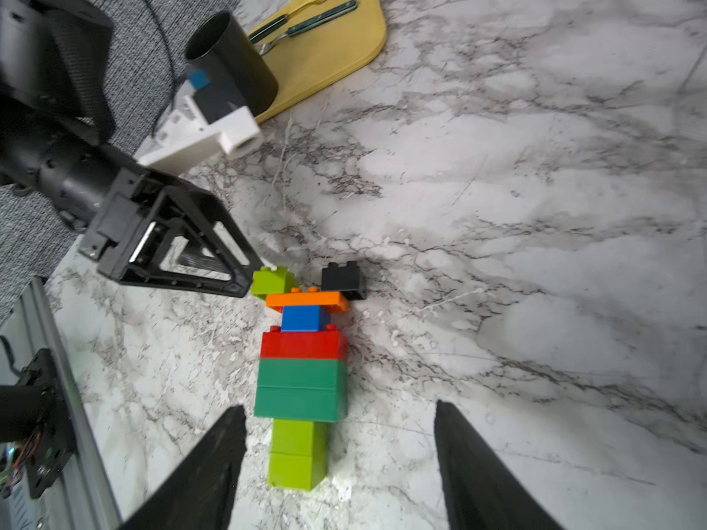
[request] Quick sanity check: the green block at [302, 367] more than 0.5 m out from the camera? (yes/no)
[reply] no
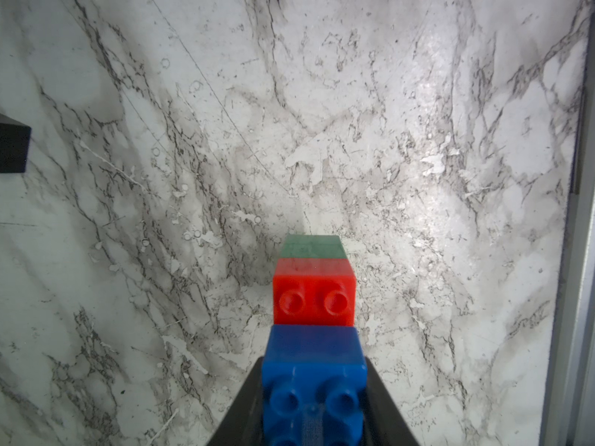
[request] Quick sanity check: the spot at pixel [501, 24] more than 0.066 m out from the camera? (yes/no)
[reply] yes
